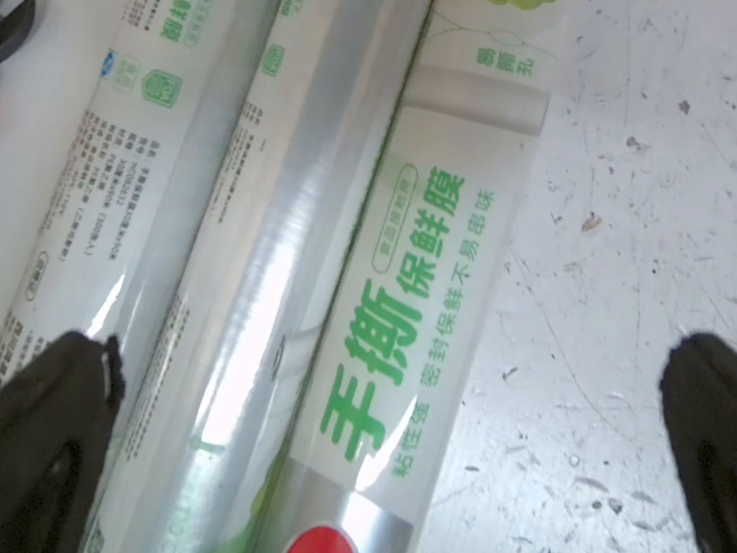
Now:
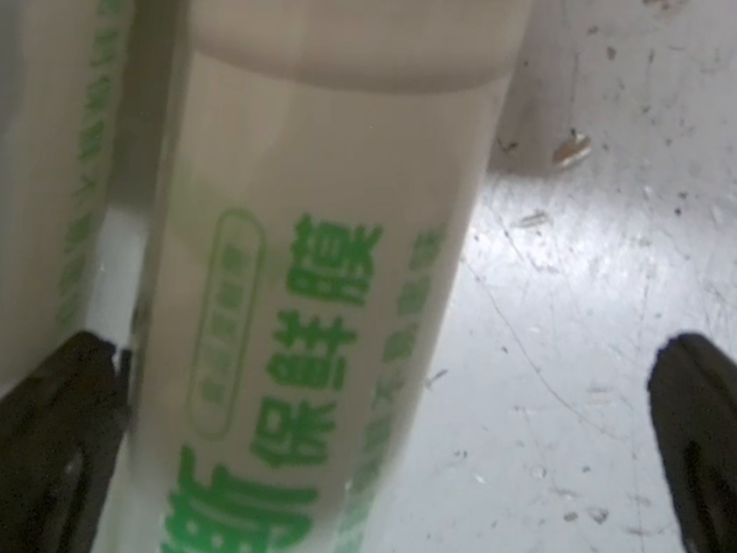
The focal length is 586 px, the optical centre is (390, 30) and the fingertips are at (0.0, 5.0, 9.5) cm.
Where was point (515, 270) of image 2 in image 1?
[560, 300]
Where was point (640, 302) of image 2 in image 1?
[635, 332]
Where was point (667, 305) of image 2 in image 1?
[652, 336]
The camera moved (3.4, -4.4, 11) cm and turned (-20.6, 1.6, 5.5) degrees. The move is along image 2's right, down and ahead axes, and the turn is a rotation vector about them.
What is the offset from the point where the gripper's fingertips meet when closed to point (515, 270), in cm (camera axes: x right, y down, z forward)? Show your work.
Same point in image 1: (560, 300)
Lens distortion: small
Corrected for the turn = (560, 300) rotated by (20.6, -1.6, -5.5) degrees = (542, 57)
Shift in y = 57 − 270 = -213 px
Pixels from centre = 57 − 30 = 27 px
Depth = (focal length × move down − pixels from centre × move ahead) / shift = (586 × (-4.4) − 27 × 11) / (-213) = (-2578.4 − 297) / (-213) = -2875.4 / (-213) = 13.5 cm
Right of the camera ≈ 2.9 cm
Down from the camera ≈ 5.2 cm
From the fingertips = (right, down, depth) − fingertips = (2.9, 5.2, 13.5) − (0.0, 5.0, 9.5) = (2.9, 0.2, 4.0) cm
Between the fingers? no
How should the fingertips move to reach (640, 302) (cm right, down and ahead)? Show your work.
Same point in image 1: (635, 332)
Lens distortion: small
Corrected for the turn = (635, 332) rotated by (20.6, -1.6, -5.5) degrees = (608, 76)
Shift in y = 76 − 302 = -226 px
Pixels from centre = 76 − 30 = 46 px
Depth = (focal length × move down − pixels from centre × move ahead) / shift = (586 × (-4.4) − 46 × 11) / (-226) = (-2578.4 − 506) / (-226) = -3084.4 / (-226) = 13.6 cm
Right of the camera ≈ 5.8 cm
Down from the camera ≈ 5.9 cm
From the fingertips = (right, down, depth) − fingertips = (5.8, 5.9, 13.6) − (0.0, 5.0, 9.5) = (5.8, 0.9, 4.1) cm
Between the fingers? no
